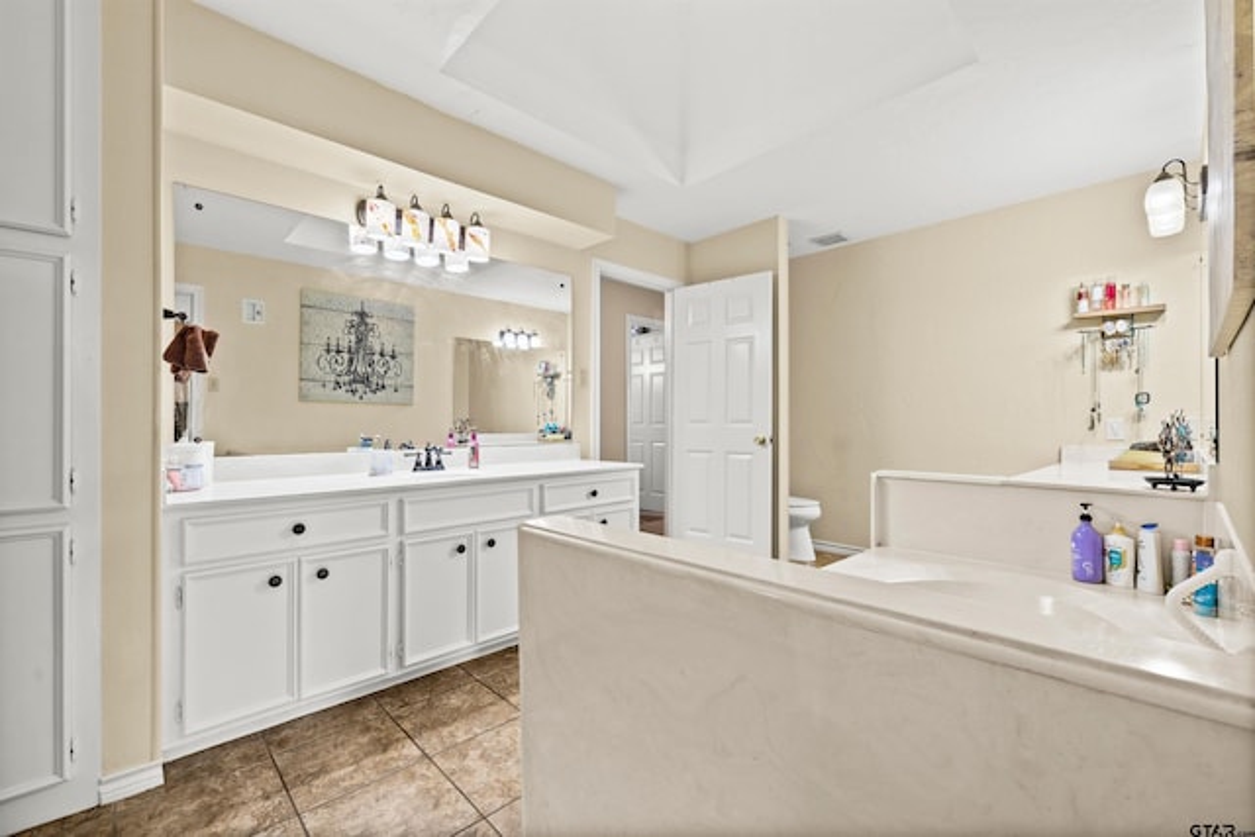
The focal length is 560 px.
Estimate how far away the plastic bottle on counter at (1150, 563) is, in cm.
135.8
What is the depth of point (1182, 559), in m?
1.311
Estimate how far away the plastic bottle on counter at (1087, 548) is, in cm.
142.6
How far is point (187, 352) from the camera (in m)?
1.941
